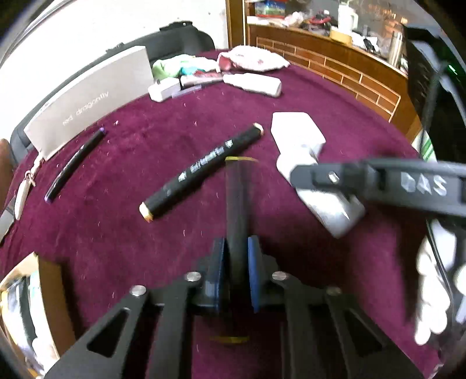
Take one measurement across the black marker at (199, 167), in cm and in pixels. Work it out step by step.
True size: about 1.6 cm
Edge pixels: (195, 162), (206, 176)
Size in the image = sqrt((206 - 195)^2 + (176 - 162)^2) = 18 px
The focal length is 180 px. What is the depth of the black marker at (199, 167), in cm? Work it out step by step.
Depth = focal length * true size / size in the image = 180 * 1.6 / 18 = 16.0 cm
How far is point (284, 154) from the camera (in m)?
0.145
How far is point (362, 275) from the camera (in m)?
0.107
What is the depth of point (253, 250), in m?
0.099
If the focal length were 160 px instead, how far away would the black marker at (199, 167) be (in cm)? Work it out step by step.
Depth = focal length * true size / size in the image = 160 * 1.6 / 18 = 14.2 cm
